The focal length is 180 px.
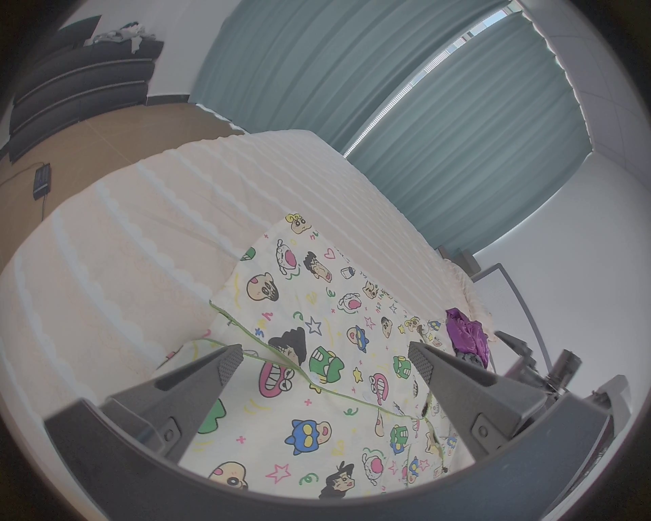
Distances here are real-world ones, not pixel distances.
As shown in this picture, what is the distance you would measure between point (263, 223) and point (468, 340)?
0.762 meters

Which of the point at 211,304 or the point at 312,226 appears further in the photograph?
the point at 312,226

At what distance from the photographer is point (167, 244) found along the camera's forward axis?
0.534 feet

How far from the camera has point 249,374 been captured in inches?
5.66

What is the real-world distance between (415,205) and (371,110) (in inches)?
34.89

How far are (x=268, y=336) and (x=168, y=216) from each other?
200 mm

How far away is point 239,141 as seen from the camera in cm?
39.2

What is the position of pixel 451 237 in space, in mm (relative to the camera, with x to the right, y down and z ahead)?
(1343, -241, 1599)

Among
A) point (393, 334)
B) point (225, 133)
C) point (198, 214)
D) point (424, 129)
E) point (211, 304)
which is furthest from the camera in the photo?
point (225, 133)

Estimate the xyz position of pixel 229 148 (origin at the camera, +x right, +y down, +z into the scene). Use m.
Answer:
(-0.225, -0.265, 0.344)

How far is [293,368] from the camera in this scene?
7.01 inches

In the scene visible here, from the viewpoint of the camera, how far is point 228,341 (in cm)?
15.2

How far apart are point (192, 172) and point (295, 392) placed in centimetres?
36.1

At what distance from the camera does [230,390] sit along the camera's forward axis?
0.123 metres

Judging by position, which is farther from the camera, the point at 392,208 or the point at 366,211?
the point at 392,208

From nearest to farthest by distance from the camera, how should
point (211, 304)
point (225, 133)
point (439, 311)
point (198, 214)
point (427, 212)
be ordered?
point (211, 304) → point (198, 214) → point (439, 311) → point (225, 133) → point (427, 212)

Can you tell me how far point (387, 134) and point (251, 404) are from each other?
5.179 ft

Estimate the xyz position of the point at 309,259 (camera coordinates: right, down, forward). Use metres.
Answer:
(-0.025, -0.001, 0.303)

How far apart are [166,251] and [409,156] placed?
1.580 m

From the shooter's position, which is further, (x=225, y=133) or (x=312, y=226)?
(x=225, y=133)

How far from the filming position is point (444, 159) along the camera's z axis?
3.723ft

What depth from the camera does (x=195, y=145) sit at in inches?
10.94

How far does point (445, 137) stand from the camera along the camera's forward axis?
1.022 metres
